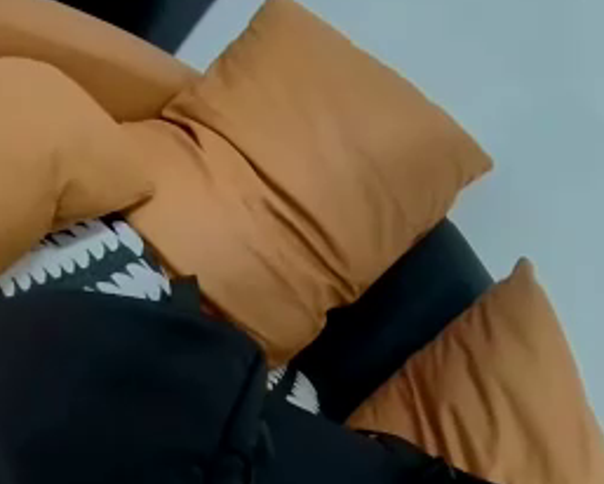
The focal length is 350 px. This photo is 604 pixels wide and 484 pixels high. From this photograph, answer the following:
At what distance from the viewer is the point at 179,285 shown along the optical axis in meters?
0.28

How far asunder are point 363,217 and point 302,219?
0.07 m

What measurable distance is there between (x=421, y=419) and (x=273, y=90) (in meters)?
0.44

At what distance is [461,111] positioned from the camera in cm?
61.1

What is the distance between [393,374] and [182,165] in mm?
373

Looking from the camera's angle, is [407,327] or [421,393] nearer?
[421,393]

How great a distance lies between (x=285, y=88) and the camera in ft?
1.55

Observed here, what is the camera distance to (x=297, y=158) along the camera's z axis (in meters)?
0.45

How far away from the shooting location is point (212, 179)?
40.1 centimetres

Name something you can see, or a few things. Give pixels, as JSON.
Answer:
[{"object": "black fabric", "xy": [113, 461]}]

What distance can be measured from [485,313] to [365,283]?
154 millimetres

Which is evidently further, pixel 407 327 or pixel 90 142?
pixel 407 327

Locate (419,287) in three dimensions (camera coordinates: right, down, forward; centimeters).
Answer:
(16.8, 5.9, 53.2)

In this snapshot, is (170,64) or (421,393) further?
(170,64)

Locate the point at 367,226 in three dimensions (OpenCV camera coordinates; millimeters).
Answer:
(78, -19, 461)

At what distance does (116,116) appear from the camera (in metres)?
0.43

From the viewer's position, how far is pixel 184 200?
372 millimetres

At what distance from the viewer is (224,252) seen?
0.37 m
